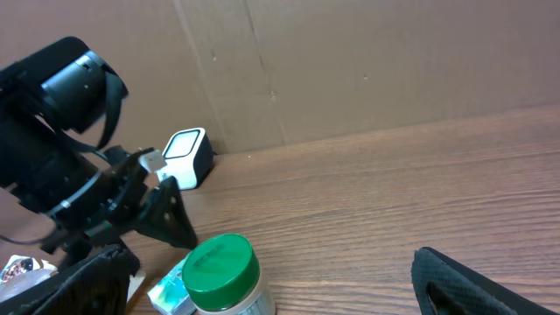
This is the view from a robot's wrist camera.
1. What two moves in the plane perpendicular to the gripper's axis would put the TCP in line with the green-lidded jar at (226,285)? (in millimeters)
left by 41 and down by 114
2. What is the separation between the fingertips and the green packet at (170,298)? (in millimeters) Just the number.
251
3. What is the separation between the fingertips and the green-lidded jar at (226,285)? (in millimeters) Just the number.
150
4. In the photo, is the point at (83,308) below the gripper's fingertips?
yes
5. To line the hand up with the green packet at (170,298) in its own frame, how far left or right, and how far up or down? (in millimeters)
left by 111 and down by 183
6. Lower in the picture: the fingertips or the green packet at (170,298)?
the green packet at (170,298)
